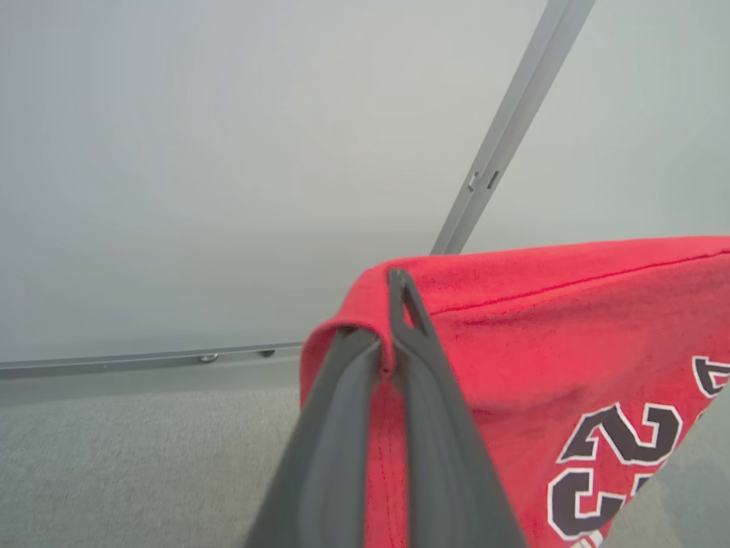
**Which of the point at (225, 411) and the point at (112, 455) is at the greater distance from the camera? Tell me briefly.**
That would be the point at (225, 411).

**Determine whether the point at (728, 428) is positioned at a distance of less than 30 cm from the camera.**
no

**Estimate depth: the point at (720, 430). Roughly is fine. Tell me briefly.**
It's 47 cm away.

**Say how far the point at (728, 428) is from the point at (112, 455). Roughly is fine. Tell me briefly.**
About 73 cm, straight-line.

